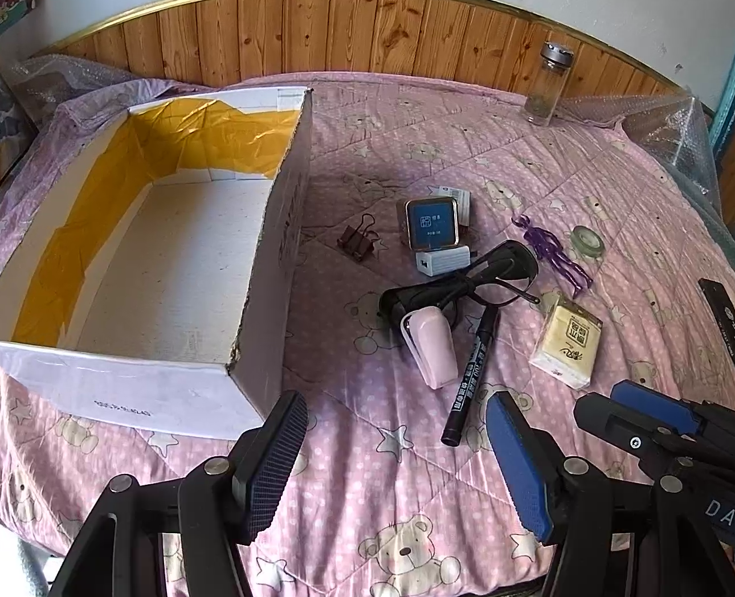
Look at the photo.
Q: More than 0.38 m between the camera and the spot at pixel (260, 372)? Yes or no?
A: no
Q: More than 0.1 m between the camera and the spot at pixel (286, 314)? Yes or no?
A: yes
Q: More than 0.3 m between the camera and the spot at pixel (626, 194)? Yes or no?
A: yes
